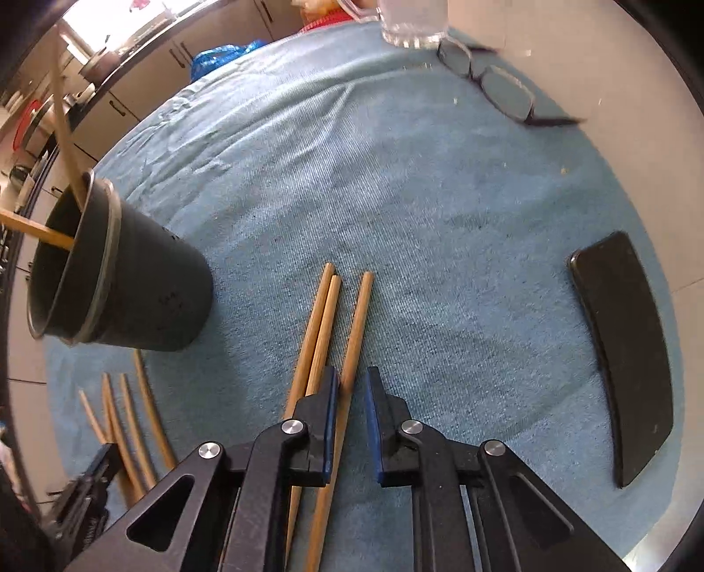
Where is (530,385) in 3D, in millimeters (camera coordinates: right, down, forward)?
(94, 42, 111)

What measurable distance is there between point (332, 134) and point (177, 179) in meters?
0.14

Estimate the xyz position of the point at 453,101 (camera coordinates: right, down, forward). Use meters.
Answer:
(0.084, -0.160, 0.157)

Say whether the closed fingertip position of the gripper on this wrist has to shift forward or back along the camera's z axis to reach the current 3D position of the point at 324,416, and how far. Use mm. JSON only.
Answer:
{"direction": "back", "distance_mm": 44}

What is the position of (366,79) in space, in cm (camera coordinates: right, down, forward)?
(1.7, -19.7, 17.6)

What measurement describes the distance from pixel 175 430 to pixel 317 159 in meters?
0.20

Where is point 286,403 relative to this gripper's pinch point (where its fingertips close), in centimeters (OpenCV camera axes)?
(-3.3, 1.5, 0.3)

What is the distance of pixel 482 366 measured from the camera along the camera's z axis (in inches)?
4.69

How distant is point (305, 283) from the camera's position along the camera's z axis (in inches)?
5.70

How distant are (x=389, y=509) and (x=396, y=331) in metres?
0.10

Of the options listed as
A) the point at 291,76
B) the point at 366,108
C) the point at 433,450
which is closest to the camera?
the point at 433,450

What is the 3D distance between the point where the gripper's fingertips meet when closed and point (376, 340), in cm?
2.3

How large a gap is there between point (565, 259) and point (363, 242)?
12.3 cm

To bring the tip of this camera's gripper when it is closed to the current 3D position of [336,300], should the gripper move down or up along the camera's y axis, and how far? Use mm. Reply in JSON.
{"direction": "up", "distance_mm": 38}

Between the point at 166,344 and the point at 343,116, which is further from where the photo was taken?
the point at 343,116

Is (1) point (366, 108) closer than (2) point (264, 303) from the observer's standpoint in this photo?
No

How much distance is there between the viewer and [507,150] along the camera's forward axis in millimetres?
141

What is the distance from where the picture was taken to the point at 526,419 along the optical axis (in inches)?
4.24

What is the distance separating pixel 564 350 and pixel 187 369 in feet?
0.73

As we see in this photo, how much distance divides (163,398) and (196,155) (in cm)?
20.6

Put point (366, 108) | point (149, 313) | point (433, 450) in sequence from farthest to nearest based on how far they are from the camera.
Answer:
point (366, 108) > point (149, 313) > point (433, 450)

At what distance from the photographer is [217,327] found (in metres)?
0.15

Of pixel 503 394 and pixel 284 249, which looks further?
pixel 284 249

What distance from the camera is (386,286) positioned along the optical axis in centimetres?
13.7

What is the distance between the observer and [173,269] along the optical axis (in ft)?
0.39

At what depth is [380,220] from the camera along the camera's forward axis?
145 mm

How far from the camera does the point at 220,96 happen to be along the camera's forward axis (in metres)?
0.21
